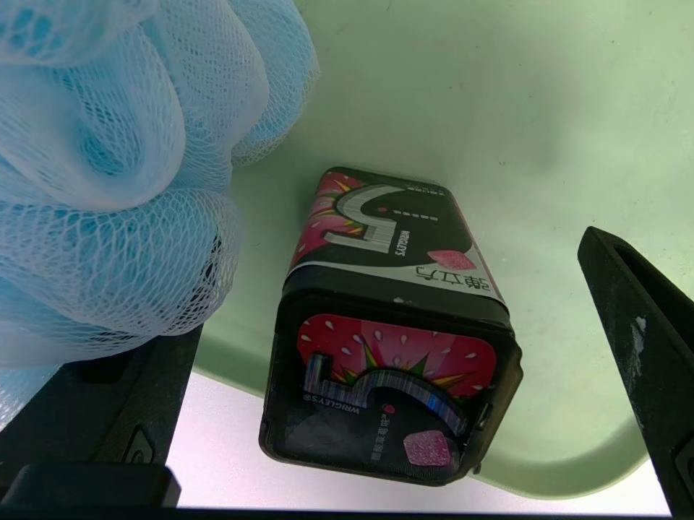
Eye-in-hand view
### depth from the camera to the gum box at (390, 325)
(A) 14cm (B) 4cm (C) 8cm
(C)

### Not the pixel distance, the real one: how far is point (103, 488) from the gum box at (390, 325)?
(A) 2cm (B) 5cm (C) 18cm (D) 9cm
(B)

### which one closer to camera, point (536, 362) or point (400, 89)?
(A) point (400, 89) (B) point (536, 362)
(A)

